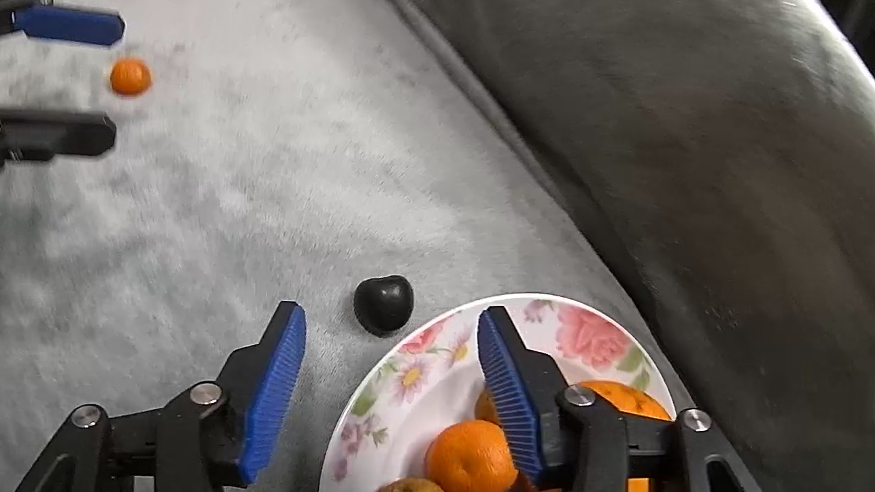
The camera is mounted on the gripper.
**Is the 4.7 cm opening of the gripper wide enough for the dark plum?**
yes

**Compared to the flowered plate at [575, 323], is the small orange at [131, 77] down or up on screen?**
up

**relative to the small orange at [131, 77], is the dark plum left or right in the picture?**
right

**Someone wants to drag the small orange at [131, 77] to the flowered plate at [575, 323]. Do they drag it right or left in the picture?**
right

